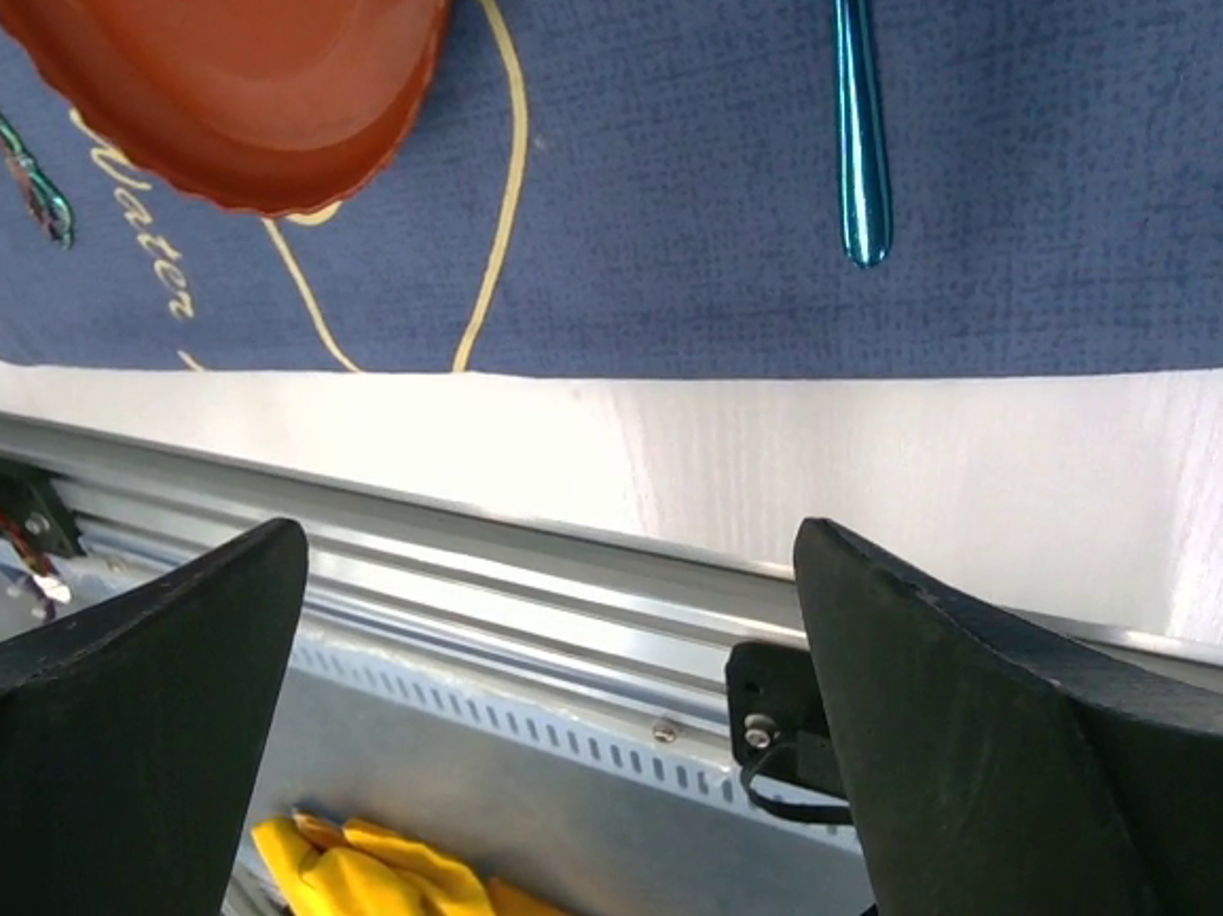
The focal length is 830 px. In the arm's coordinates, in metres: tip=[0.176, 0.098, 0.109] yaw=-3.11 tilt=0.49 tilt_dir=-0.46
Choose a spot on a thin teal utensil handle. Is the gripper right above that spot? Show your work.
Thin teal utensil handle: pixel (862, 159)
Where the gripper would land: (709, 289)
Error right in the picture ≈ 0.031 m
Error up in the picture ≈ 0.042 m
Picture right, in the arm's axes = (cos(yaw), sin(yaw)) = (cos(-3.11), sin(-3.11)) = (-1.000, -0.032)
Picture up, in the arm's axes = (-sin(yaw), cos(yaw)) = (0.032, -1.000)
Move = error right * picture right + error up * picture up = 0.031 * (-1.000, -0.032) + 0.042 * (0.032, -1.000) = (-0.030, -0.043) m
Target = tip + move = (0.176, 0.098) + (-0.030, -0.043) = (0.146, 0.055) m
Length of the move = sqrt((-0.030)^2 + (-0.043)^2) = 0.052 m
Lined up (within 0.02 m)? 0.052 >= 0.02, so no
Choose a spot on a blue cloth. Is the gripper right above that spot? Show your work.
Blue cloth: pixel (1065, 39)
Where the gripper would land: (709, 289)
Error right in the picture ≈ 0.063 m
Error up in the picture ≈ 0.071 m
Picture right, in the arm's axes = (cos(yaw), sin(yaw)) = (cos(-3.11), sin(-3.11)) = (-1.000, -0.032)
Picture up, in the arm's axes = (-sin(yaw), cos(yaw)) = (0.032, -1.000)
Move = error right * picture right + error up * picture up = 0.063 * (-1.000, -0.032) + 0.071 * (0.032, -1.000) = (-0.061, -0.073) m
Target = tip + move = (0.176, 0.098) + (-0.061, -0.073) = (0.115, 0.025) m
Length of the move = sqrt((-0.061)^2 + (-0.073)^2) = 0.095 m
Lined up (within 0.02 m)? 0.095 >= 0.02, so no
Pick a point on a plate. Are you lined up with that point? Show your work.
Plate: pixel (246, 43)
Where the gripper would land: (709, 289)
Error right in the picture ≈ -0.144 m
Error up in the picture ≈ 0.048 m
Picture right, in the arm's axes = (cos(yaw), sin(yaw)) = (cos(-3.11), sin(-3.11)) = (-1.000, -0.032)
Picture up, in the arm's axes = (-sin(yaw), cos(yaw)) = (0.032, -1.000)
Move = error right * picture right + error up * picture up = -0.144 * (-1.000, -0.032) + 0.048 * (0.032, -1.000) = (0.146, -0.043) m
Target = tip + move = (0.176, 0.098) + (0.146, -0.043) = (0.322, 0.055) m
Length of the move = sqrt(0.146^2 + (-0.043)^2) = 0.152 m
Lined up (within 0.02 m)? 0.152 >= 0.02, so no
